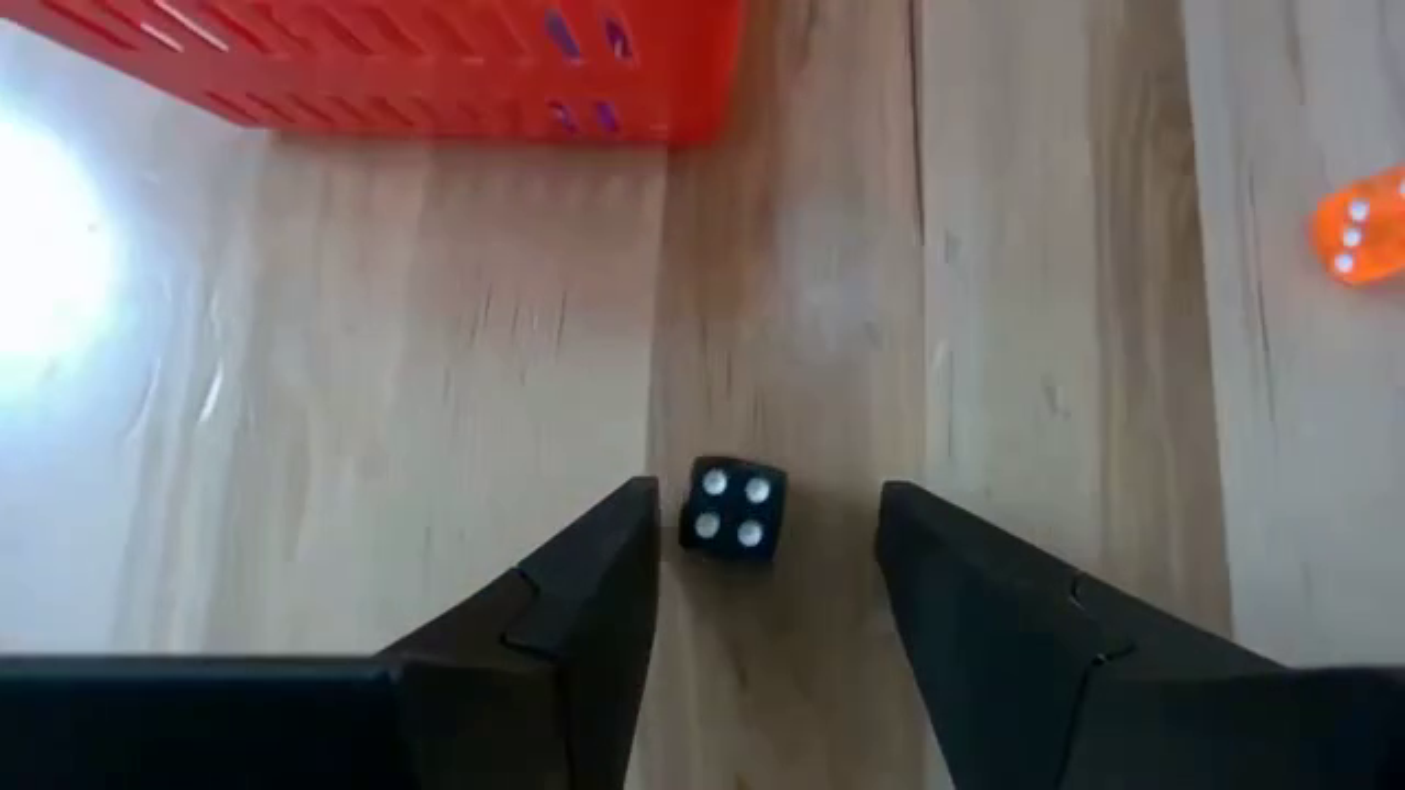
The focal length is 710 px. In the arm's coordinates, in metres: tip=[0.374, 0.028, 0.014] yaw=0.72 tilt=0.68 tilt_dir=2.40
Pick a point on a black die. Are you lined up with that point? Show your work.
Black die: at (732, 510)
Where the gripper would land if it went straight down: (773, 525)
Error right in the picture ≈ -0.006 m
Error up in the picture ≈ 0.002 m
Picture right, in the arm's axes = (cos(yaw), sin(yaw)) = (cos(0.72), sin(0.72)) = (0.752, 0.659)
Picture up, in the arm's axes = (-sin(yaw), cos(yaw)) = (-0.659, 0.752)
Move = error right × picture right + error up × picture up = -0.006 × (0.752, 0.659) + 0.002 × (-0.659, 0.752) = (-0.006, -0.002) m
New position = tip + move = (0.374, 0.028) + (-0.006, -0.002) = (0.368, 0.026) m
Distance to move = √((-0.006)² + (-0.002)²) = 0.006 m
Lined up (within 0.02 m)? 0.006 < 0.02, so yes
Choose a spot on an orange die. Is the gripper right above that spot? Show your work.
Orange die: at (1359, 227)
Where the gripper would land if it went straight down: (773, 525)
Error right in the picture ≈ 0.089 m
Error up in the picture ≈ 0.041 m
Picture right, in the arm's axes = (cos(yaw), sin(yaw)) = (cos(0.72), sin(0.72)) = (0.752, 0.659)
Picture up, in the arm's axes = (-sin(yaw), cos(yaw)) = (-0.659, 0.752)
Move = error right × picture right + error up × picture up = 0.089 × (0.752, 0.659) + 0.041 × (-0.659, 0.752) = (0.040, 0.089) m
New position = tip + move = (0.374, 0.028) + (0.040, 0.089) = (0.414, 0.117) m
Distance to move = √(0.040² + 0.089²) = 0.098 m
Lined up (within 0.02 m)? 0.098 ≥ 0.02, so no
